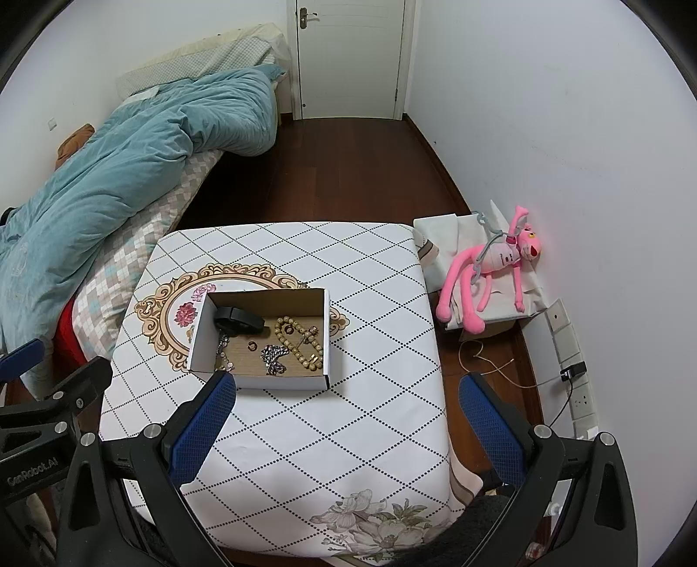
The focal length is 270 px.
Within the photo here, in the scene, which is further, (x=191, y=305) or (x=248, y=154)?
(x=248, y=154)

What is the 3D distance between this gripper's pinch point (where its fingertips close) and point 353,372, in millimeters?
242

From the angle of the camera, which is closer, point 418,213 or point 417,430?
point 417,430

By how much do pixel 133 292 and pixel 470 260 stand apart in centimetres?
92.0

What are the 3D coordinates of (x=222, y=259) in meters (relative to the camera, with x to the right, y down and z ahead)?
(-0.235, -0.070, 0.467)

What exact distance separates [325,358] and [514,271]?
709mm

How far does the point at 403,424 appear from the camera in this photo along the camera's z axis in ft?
1.05

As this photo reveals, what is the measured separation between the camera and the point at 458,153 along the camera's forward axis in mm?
1140

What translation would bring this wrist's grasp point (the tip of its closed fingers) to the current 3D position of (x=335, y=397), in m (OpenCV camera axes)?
(-0.016, 0.097, 0.211)

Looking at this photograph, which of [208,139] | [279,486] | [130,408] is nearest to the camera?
[279,486]

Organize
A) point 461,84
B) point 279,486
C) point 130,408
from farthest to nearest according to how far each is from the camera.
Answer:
point 461,84 > point 130,408 > point 279,486

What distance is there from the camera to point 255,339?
38.1cm

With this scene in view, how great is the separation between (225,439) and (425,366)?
0.982ft

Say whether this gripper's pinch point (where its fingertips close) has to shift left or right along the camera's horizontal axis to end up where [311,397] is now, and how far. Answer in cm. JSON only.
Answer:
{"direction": "left", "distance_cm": 4.8}

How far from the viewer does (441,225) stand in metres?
0.85

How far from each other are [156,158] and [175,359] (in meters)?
0.49

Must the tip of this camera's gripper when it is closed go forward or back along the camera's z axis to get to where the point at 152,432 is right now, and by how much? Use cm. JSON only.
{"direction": "back", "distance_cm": 6.9}

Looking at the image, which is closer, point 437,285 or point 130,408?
point 130,408

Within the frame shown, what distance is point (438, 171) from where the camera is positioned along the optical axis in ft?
4.63

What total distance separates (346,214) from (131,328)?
1.01m

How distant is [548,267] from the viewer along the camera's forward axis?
2.073 ft

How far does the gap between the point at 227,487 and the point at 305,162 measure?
1.60 m

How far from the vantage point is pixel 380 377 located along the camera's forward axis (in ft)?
1.17

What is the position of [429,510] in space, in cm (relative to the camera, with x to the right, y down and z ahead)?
(10.6, 27.5, 25.1)

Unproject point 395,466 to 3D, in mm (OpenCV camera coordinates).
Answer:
(62, 217, 288)

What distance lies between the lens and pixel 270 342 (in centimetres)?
37.9

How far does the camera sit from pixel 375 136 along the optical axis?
1704 mm
